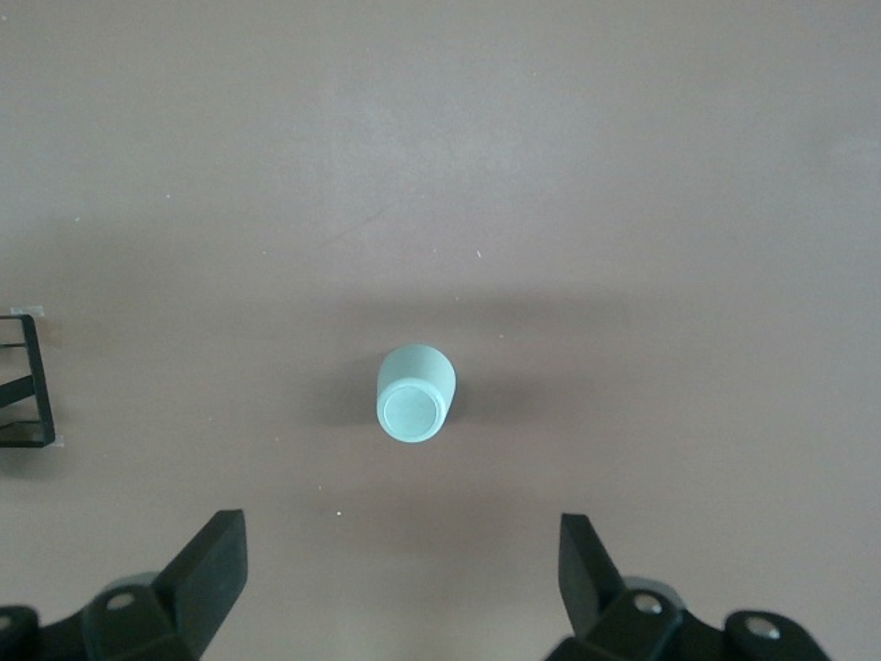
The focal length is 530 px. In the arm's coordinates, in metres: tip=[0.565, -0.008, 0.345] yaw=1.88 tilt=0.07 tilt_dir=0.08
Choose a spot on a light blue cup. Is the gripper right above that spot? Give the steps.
Light blue cup: at (417, 378)
Going straight down, the gripper lands at: (434, 330)
Gap right in the picture ≈ -0.012 m
Gap up in the picture ≈ -0.025 m
Picture right, in the arm's axes = (cos(yaw), sin(yaw)) = (cos(1.88), sin(1.88)) = (-0.304, 0.953)
Picture up, in the arm's axes = (-sin(yaw), cos(yaw)) = (-0.953, -0.304)
Move = gap right × picture right + gap up × picture up = -0.012 × (-0.304, 0.953) + (-0.025) × (-0.953, -0.304) = (0.027, -0.004) m
Goal = tip + move = (0.565, -0.008) + (0.027, -0.004) = (0.592, -0.012) m
Distance to move = √(0.027² + (-0.004)²) = 0.027 m
Lined up (within 0.02 m)? 0.027 ≥ 0.02, so no
